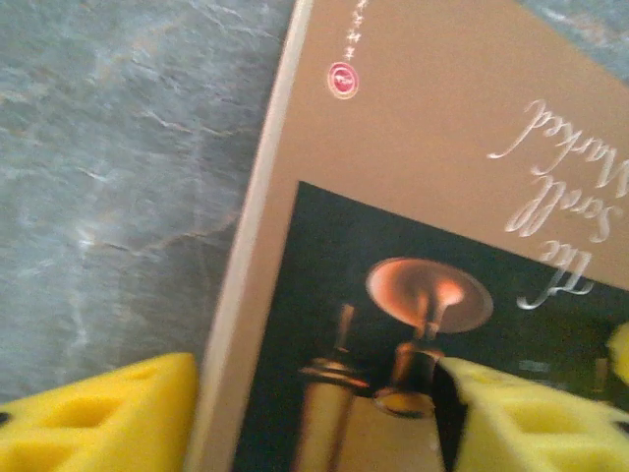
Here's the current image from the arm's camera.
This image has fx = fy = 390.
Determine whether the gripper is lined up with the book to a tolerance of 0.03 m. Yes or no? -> No
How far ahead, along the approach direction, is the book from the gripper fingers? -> 0.026 m
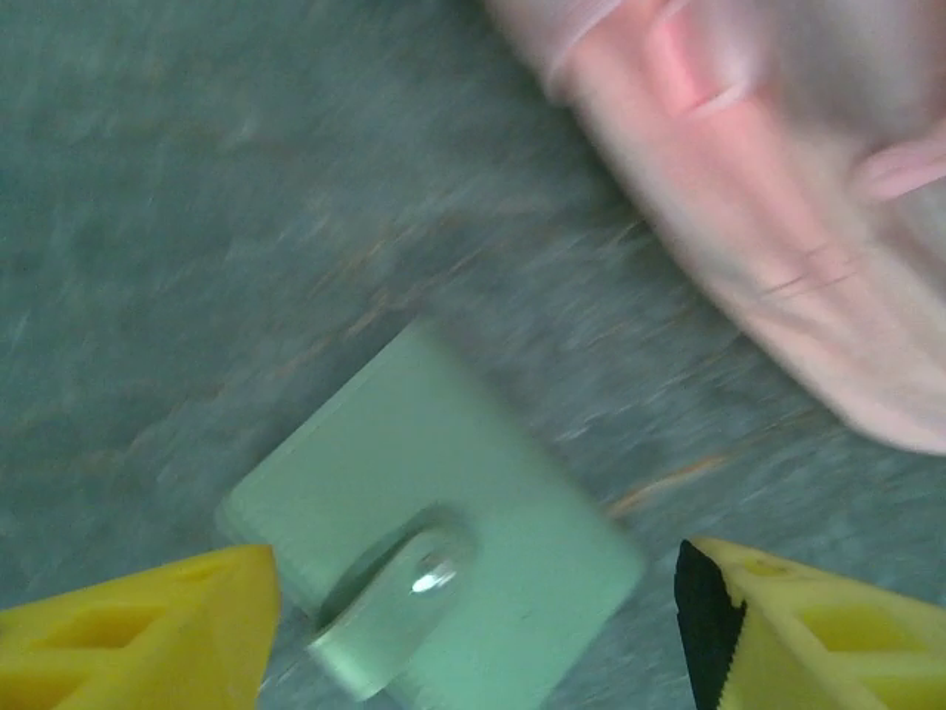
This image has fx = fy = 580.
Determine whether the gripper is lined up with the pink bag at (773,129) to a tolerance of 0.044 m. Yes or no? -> No
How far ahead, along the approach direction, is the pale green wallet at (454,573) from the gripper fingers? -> 0.048 m
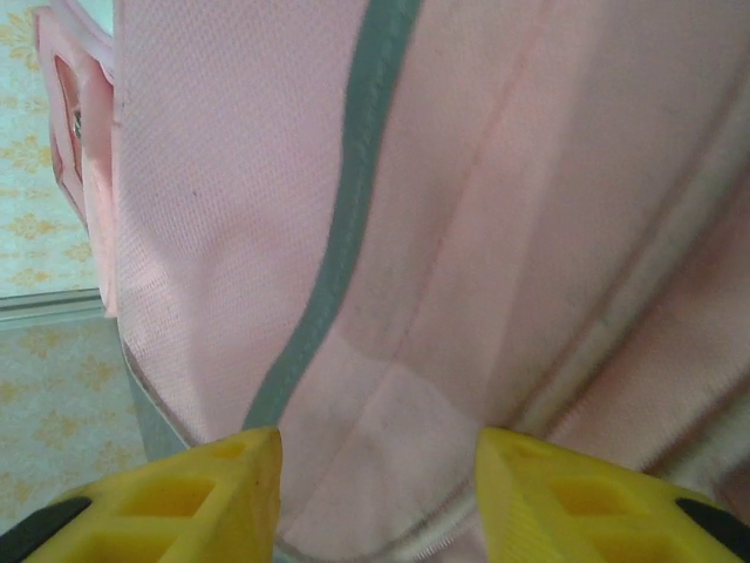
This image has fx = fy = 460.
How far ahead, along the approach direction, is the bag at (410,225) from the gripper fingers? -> 0.025 m
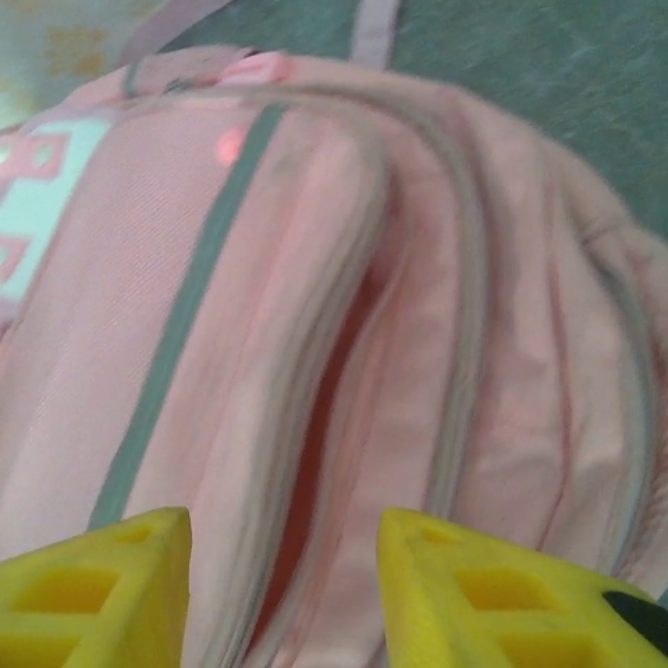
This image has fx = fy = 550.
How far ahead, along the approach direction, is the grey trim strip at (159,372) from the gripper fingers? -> 0.094 m
